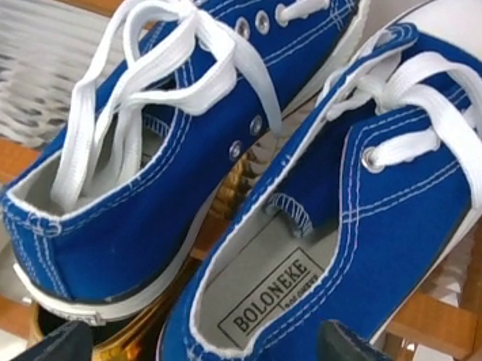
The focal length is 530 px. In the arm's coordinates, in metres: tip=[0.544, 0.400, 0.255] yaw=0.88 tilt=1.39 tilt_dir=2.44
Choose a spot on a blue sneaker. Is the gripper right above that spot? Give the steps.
Blue sneaker: at (103, 217)
Spot straight below the gripper: (202, 341)
Gap right in the image ≈ -0.032 m
Gap up in the image ≈ 0.039 m
Image right, in the arm's axes = (cos(yaw), sin(yaw)) = (cos(0.88), sin(0.88)) = (0.637, 0.771)
Image up, in the arm's axes = (-sin(yaw), cos(yaw)) = (-0.771, 0.637)
Move = gap right * image right + gap up * image up = -0.032 * (0.637, 0.771) + 0.039 * (-0.771, 0.637) = (-0.050, 0.000) m
Goal = tip + move = (0.544, 0.400) + (-0.050, 0.000) = (0.494, 0.400) m
Length of the move = sqrt((-0.050)^2 + 0.000^2) = 0.050 m
Lined up (within 0.02 m)? 0.050 >= 0.02, so no
